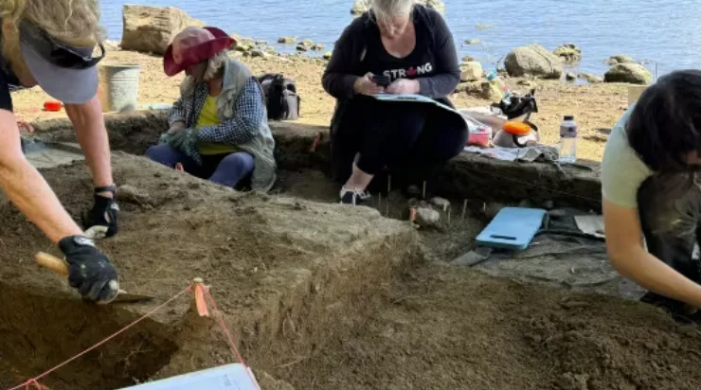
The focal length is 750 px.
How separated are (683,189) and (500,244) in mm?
1327

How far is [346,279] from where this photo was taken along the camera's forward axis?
290cm

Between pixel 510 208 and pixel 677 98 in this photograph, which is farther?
pixel 510 208

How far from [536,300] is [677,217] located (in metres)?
0.62

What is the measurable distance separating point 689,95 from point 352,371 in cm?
141

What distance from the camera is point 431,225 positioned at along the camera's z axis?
4.16m

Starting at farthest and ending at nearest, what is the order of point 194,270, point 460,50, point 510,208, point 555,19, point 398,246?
point 555,19, point 460,50, point 510,208, point 398,246, point 194,270

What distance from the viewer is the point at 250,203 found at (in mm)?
3350

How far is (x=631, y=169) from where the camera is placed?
245 cm

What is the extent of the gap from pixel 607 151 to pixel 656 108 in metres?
0.42

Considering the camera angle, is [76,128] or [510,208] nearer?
[76,128]

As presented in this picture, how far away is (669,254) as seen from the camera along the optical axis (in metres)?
2.91

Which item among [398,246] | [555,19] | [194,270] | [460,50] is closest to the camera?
[194,270]

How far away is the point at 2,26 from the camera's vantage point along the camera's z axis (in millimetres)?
2301

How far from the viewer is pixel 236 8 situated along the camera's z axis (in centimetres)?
2219

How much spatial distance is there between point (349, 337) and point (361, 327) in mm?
82

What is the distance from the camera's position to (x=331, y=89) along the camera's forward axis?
4.31 meters

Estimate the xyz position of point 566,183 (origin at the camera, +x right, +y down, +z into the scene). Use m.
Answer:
(1.19, -0.07, 4.21)

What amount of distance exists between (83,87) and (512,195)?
2.64 m

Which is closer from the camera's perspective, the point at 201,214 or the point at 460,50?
the point at 201,214

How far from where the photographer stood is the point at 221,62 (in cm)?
432

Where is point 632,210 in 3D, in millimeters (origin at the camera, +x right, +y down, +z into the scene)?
(924, 50, 2524)

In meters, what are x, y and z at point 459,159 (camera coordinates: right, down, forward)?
(0.64, -0.21, 4.45)
